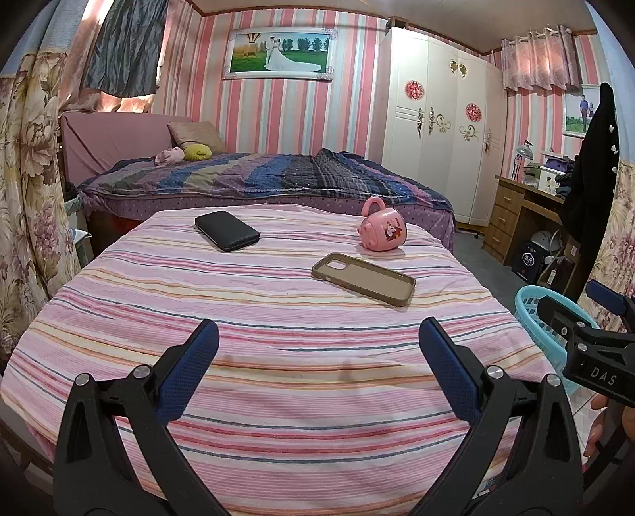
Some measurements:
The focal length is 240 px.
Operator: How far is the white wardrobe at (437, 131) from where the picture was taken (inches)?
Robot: 81.3 in
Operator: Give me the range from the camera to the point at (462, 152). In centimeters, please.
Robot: 213.9 cm
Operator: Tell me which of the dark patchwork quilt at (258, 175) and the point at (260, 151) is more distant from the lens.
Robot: the point at (260, 151)
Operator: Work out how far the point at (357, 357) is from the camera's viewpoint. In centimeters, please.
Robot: 22.2 cm
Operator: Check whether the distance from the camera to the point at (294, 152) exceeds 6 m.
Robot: no
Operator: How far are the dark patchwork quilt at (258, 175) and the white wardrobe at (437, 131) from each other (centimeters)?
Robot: 198.9 cm
